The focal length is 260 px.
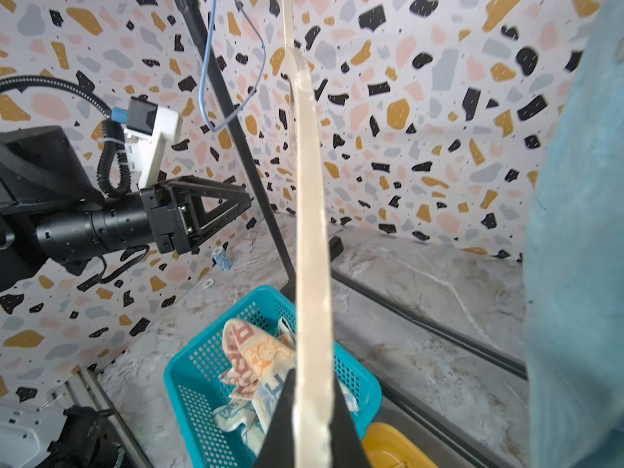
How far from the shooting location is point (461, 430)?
41.6 cm

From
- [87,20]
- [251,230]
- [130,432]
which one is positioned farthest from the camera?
[251,230]

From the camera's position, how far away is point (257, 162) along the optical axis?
0.974 metres

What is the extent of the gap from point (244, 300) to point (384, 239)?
0.436 metres

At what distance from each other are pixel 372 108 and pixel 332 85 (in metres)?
0.116

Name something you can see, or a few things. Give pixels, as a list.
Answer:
- loose cream hanger (311, 201)

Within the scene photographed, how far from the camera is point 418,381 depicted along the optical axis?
483 mm

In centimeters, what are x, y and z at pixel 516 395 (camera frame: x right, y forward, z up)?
(33.6, 43.3, -24.8)

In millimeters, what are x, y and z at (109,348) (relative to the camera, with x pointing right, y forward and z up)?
(-579, 747, -306)

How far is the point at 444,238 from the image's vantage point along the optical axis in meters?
0.724

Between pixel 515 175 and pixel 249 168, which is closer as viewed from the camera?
pixel 249 168

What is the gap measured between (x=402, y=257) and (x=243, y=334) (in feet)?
1.478

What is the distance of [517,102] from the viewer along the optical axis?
48.1 cm

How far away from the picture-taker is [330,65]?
0.631 m

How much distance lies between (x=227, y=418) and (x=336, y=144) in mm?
653

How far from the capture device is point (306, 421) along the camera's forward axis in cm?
6.5

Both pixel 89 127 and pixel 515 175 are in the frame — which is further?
pixel 89 127

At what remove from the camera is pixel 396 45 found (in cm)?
53.5
